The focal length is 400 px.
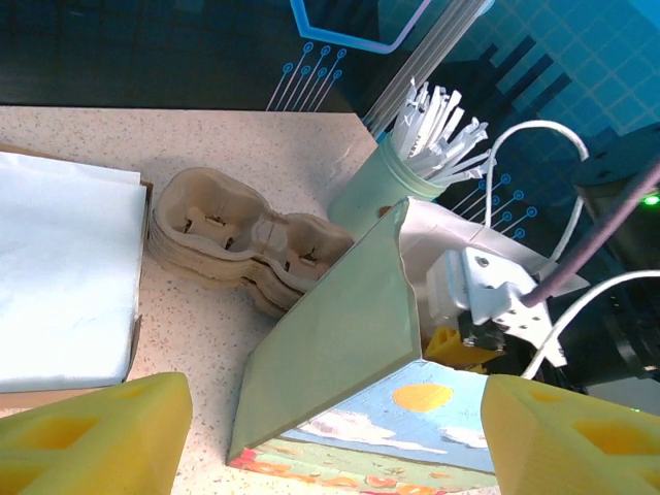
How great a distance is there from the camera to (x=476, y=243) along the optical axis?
267 mm

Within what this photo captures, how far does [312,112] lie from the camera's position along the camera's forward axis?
2.448ft

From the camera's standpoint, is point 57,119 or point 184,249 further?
point 57,119

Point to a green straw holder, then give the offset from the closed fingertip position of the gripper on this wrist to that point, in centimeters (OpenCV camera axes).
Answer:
(382, 186), offset (6.6, -11.3, 42.8)

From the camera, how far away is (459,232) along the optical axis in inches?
10.23

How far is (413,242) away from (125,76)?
0.428 m

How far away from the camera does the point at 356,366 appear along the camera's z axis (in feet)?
0.693

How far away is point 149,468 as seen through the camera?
75 mm

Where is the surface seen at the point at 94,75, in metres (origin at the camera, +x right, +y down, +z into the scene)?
(-0.274, -0.199, 0.461)

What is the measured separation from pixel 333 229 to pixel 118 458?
15.30 inches

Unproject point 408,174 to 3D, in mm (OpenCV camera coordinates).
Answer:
(97, -89, 495)

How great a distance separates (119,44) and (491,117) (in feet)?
1.920

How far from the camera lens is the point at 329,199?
63.2 cm

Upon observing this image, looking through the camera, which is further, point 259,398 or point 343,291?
point 259,398

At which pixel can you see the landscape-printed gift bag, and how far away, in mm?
(352, 340), 226 mm

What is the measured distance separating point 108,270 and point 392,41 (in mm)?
591

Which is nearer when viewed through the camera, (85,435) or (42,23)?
(85,435)

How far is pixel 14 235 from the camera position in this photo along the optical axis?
0.328 meters

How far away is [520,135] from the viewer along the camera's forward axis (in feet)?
2.235
